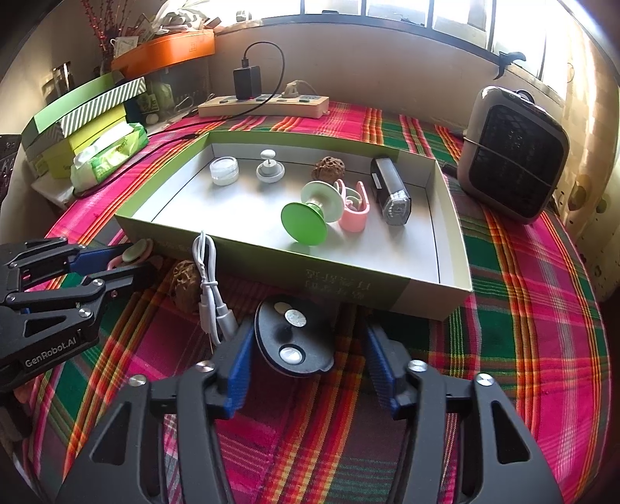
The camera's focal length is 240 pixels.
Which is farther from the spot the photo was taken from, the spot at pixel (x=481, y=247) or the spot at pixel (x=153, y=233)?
The spot at pixel (x=481, y=247).

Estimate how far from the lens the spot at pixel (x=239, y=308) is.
0.132 meters.

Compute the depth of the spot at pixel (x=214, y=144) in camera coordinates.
0.229 meters.

